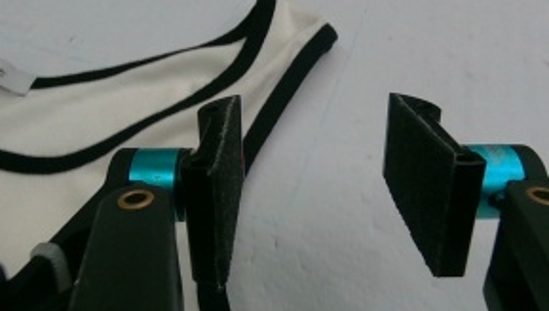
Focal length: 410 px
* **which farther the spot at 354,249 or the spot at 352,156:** spot at 352,156
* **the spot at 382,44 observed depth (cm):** 22
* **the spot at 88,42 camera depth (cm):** 22
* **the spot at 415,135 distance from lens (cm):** 9
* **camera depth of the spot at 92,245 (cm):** 6
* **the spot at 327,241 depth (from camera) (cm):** 16
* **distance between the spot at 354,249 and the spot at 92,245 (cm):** 11
